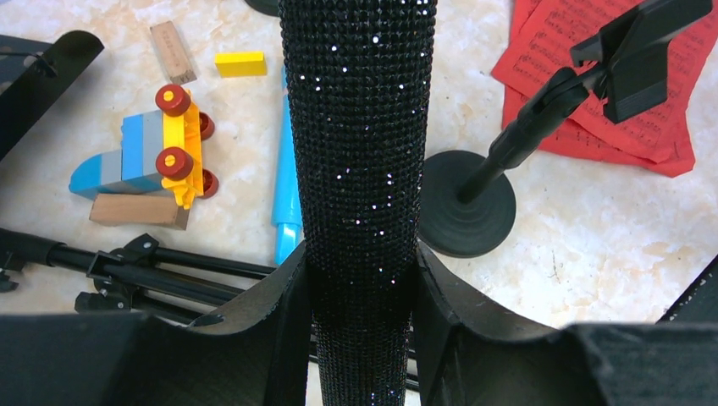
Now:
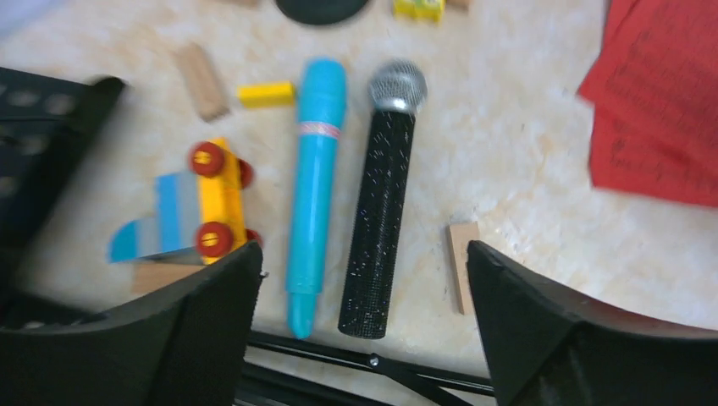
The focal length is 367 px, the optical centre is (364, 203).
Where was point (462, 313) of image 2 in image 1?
hidden
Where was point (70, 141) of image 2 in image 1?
[45, 79]
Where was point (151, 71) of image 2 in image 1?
[125, 43]
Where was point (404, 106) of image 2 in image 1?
hidden
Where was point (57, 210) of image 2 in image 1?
[19, 154]
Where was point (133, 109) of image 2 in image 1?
[105, 72]
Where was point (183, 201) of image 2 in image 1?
[147, 136]
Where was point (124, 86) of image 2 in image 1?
[100, 46]
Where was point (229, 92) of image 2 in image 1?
[196, 63]
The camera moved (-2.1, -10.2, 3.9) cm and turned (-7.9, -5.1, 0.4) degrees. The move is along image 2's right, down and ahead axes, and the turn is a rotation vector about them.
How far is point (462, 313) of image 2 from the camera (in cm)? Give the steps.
Match in image 1: hidden, so can't triangulate
Depth ≈ 30.6 cm
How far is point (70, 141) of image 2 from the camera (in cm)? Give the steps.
Match in image 1: (45, 79)
Lens distortion: small
Corrected for the turn = (45, 79) rotated by (7.9, 5.1, -0.4) degrees = (82, 33)
Disparity in y = 33 − 141 = -108 px
Pixels from centre = 33 − 203 = -170 px
Depth = (focal length × move down − pixels from centre × move ahead) / disparity = (367 × (-10.2) − (-170) × 3.9) / (-108) = (-3743.4 − (-663)) / (-108) = -3080.4 / (-108) = 28.5 cm
